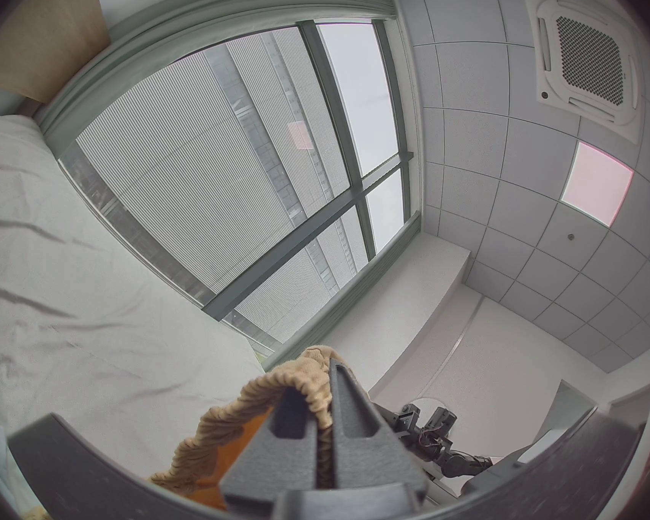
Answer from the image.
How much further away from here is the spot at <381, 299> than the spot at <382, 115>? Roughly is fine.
2 feet
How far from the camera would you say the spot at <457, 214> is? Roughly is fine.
7 feet
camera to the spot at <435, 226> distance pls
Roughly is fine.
8 feet
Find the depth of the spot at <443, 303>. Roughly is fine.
7 feet
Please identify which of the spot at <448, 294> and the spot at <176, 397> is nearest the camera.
the spot at <176, 397>
